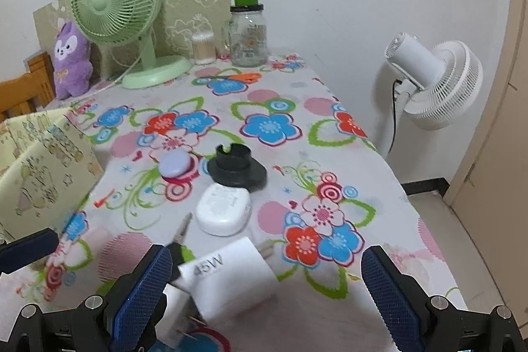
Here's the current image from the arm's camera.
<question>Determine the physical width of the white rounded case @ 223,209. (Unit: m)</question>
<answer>0.046 metres.</answer>
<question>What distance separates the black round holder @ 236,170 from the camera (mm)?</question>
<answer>247 millimetres.</answer>
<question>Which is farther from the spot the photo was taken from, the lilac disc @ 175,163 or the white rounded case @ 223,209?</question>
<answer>The lilac disc.</answer>
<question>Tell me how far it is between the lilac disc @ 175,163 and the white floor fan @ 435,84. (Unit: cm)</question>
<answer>64.2 centimetres.</answer>
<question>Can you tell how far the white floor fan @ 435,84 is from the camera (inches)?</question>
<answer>21.0 inches.</answer>
